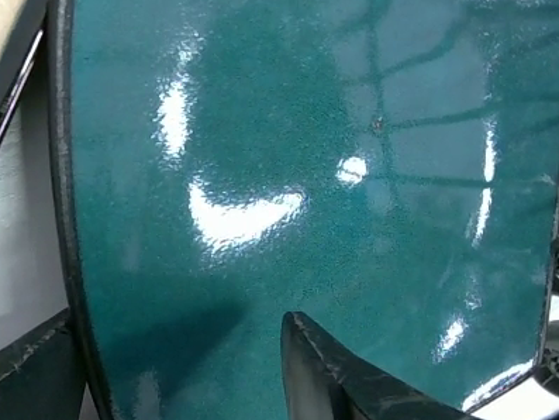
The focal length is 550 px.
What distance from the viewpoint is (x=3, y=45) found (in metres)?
0.107

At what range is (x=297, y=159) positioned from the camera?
154 mm

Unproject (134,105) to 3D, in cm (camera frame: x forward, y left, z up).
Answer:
(11.9, 3.1, 2.3)

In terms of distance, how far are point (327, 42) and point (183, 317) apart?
0.267ft

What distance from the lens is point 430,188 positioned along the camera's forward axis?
0.188 meters

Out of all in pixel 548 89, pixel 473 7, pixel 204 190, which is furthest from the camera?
pixel 548 89

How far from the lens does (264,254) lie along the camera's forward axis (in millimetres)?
151

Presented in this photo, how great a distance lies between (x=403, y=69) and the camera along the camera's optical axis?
17.3cm

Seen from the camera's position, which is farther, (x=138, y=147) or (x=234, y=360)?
(x=234, y=360)

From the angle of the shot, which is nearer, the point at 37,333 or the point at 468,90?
the point at 37,333

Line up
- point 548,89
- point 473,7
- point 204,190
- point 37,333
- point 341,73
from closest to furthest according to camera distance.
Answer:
1. point 37,333
2. point 204,190
3. point 341,73
4. point 473,7
5. point 548,89

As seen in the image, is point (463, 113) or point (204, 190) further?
point (463, 113)

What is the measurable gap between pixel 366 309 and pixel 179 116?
0.293ft

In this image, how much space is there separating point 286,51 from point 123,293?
73mm

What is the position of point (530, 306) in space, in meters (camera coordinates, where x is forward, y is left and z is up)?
(0.221, -0.094, -0.037)

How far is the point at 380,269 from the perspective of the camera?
18.0 centimetres

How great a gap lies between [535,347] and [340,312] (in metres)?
0.099

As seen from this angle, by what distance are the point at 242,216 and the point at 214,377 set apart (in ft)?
0.143

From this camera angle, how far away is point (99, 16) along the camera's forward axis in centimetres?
11.1

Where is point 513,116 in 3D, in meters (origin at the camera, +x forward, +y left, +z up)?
(0.202, -0.078, 0.031)

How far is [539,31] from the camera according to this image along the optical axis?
0.652ft

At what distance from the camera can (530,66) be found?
0.201 meters
